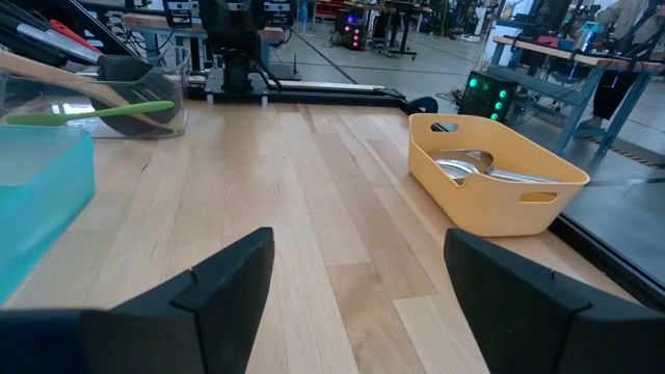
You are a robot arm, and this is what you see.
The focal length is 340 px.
**Question:** At what distance from the camera does pixel (592, 53) appear, in centimeters?
**Answer:** About 273 centimetres

**Question:** Roughly how much farther back than pixel (175, 254) is pixel (640, 156), in centimeters?
**Answer:** About 286 centimetres

**Question:** What's the distance from my viewpoint to pixel (499, 80), in centimeters?
**Answer:** About 337 centimetres

**Question:** How far into the scene is pixel (402, 332), counting from the camera, in centimeters?
**Answer:** About 26 centimetres

**Question:** Please verify whether the lens is less than 620 centimetres from pixel (608, 172). Return a boolean.
**Answer:** True

